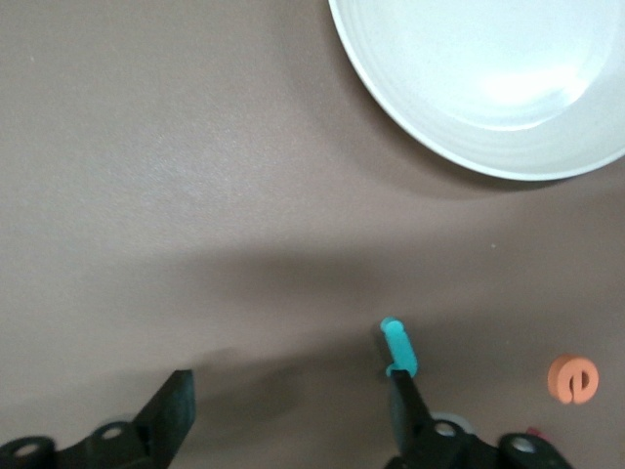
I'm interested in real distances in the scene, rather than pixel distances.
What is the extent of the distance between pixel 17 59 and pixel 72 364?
5.58 inches

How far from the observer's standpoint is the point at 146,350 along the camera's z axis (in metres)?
0.182

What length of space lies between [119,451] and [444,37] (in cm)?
21.9

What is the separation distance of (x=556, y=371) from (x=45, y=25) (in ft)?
1.020

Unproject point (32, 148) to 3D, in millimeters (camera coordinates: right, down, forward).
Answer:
(-129, -41, 171)

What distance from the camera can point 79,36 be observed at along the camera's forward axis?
172 mm

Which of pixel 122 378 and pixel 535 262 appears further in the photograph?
pixel 535 262

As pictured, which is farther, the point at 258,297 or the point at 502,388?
the point at 502,388

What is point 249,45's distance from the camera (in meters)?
0.183

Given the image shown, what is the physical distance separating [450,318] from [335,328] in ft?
0.208

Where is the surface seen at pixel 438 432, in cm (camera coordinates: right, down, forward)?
(3.5, 5.4, 10.6)

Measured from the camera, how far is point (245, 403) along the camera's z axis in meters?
0.190

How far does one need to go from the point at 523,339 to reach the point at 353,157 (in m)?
0.139

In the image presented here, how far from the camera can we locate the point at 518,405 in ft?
0.695

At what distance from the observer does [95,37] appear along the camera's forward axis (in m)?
0.173

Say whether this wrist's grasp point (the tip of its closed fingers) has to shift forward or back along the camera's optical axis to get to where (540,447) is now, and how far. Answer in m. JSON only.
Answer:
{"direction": "back", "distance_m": 0.068}

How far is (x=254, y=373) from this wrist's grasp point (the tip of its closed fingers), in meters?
0.033

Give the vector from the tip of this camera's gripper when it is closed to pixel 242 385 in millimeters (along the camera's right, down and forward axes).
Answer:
(-26, 11, 25)

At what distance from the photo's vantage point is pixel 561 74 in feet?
0.659

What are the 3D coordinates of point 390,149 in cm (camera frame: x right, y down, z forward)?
(3.8, -4.6, 19.5)

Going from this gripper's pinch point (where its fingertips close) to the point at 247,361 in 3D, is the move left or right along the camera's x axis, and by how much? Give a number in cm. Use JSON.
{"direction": "left", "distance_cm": 2.4}

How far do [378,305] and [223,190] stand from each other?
0.098 metres

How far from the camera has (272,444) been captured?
0.192m

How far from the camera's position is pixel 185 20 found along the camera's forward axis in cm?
17.9

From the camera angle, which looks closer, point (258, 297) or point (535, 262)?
point (258, 297)
